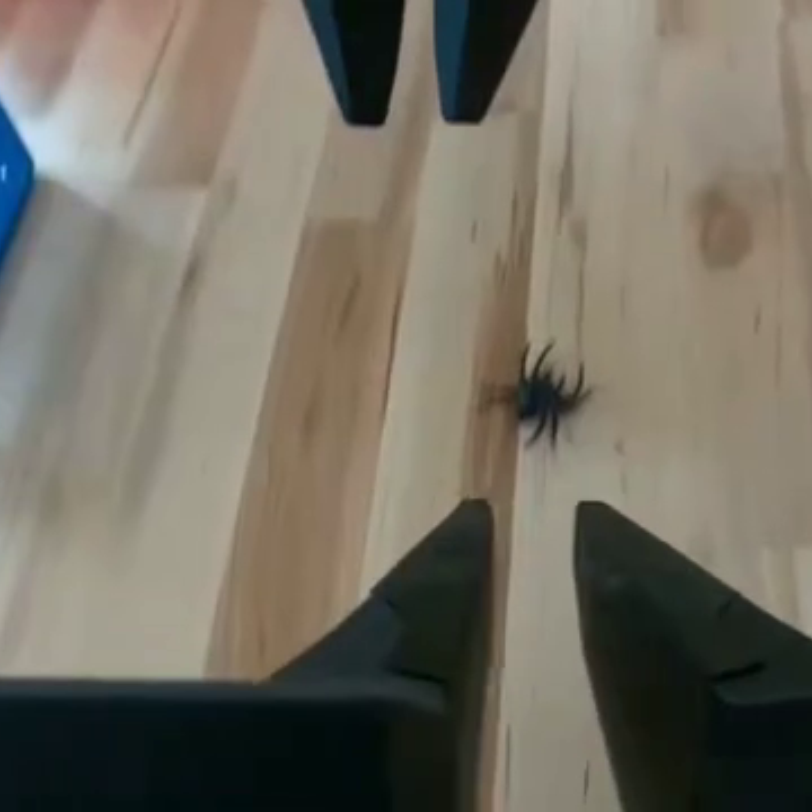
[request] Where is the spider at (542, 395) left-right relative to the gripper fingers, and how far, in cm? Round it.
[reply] Right: 1 centimetre
